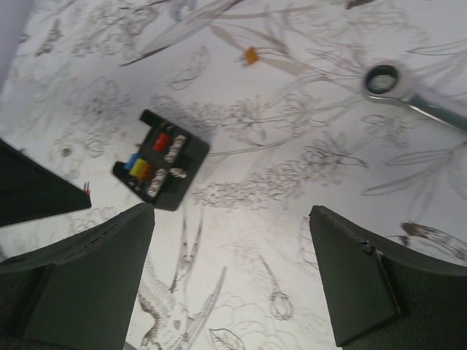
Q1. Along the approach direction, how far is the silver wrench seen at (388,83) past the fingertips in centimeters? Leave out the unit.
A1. 12.5

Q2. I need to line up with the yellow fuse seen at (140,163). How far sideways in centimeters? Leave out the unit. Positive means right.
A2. -9.8

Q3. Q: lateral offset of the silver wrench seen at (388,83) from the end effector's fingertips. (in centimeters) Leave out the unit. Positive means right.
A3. 13.0

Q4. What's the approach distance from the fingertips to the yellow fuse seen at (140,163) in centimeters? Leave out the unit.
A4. 12.7

